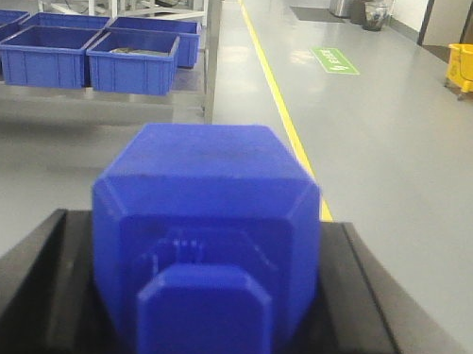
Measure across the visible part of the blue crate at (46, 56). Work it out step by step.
Physical size ≈ 34.2 cm
Edge pixels: (1, 53), (86, 59)
Size in the image = sqrt((86 - 1)^2 + (59 - 53)^2) = 85 px
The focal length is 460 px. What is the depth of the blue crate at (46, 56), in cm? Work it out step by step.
Distance = focal length * physical size / size in the image = 460 * 34.2 / 85 = 185.1 cm
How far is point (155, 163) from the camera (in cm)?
9.3
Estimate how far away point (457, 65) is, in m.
3.530
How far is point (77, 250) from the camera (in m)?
0.098
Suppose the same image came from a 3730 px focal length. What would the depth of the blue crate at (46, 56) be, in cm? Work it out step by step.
Distance = focal length * physical size / size in the image = 3730 * 34.2 / 85 = 1500.8 cm
